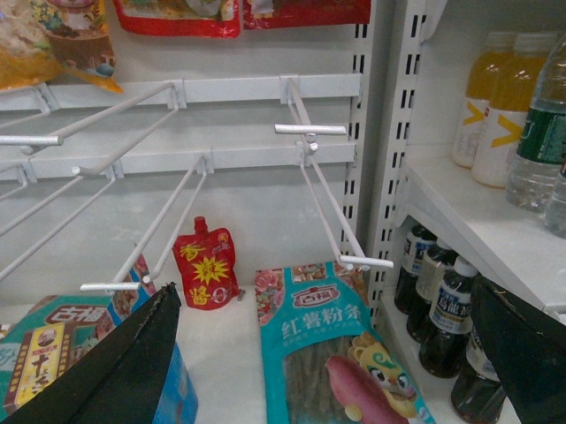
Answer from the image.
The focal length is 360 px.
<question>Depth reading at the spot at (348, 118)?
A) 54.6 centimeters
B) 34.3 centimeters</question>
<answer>A</answer>
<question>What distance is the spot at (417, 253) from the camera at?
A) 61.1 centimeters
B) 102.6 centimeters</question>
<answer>A</answer>
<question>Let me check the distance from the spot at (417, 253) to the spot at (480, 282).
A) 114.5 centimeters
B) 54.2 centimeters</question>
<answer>B</answer>
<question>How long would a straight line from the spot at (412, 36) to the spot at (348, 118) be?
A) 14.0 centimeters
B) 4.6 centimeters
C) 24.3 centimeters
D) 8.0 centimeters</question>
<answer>A</answer>
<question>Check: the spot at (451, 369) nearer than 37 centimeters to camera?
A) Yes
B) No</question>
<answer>B</answer>
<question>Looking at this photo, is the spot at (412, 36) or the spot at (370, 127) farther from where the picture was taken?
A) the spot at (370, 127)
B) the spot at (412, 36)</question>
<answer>A</answer>
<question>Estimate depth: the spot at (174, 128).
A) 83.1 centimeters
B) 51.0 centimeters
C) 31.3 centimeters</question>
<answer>B</answer>
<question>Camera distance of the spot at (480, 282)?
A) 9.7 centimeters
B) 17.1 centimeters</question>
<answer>A</answer>
